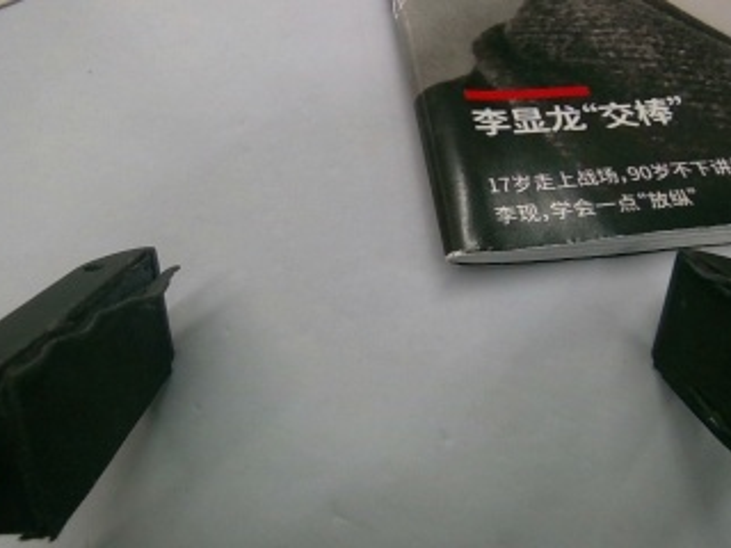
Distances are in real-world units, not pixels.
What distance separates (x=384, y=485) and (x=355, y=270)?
0.041 metres

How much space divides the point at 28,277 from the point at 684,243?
0.136 meters

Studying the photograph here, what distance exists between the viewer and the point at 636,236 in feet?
0.321

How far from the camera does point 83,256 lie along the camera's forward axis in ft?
0.344

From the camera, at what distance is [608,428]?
0.090 m

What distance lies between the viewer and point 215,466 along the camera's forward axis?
0.089 metres

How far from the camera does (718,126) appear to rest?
4.27 inches

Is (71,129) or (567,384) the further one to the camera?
(71,129)

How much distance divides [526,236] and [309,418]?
55mm

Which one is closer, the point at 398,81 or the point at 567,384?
the point at 567,384

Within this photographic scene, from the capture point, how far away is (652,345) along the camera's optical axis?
0.312 feet

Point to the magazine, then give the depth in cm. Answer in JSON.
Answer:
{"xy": [604, 172], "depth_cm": 10.3}

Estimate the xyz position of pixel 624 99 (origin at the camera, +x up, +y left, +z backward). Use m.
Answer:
(0.040, -0.059, -0.111)

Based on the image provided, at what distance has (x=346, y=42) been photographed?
127 millimetres

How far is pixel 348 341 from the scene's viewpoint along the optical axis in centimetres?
9.7

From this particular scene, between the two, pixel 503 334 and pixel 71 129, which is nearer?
pixel 503 334

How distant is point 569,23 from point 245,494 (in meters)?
0.128

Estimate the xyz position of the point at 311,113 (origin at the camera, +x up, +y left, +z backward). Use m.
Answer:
(0.038, 0.013, -0.118)
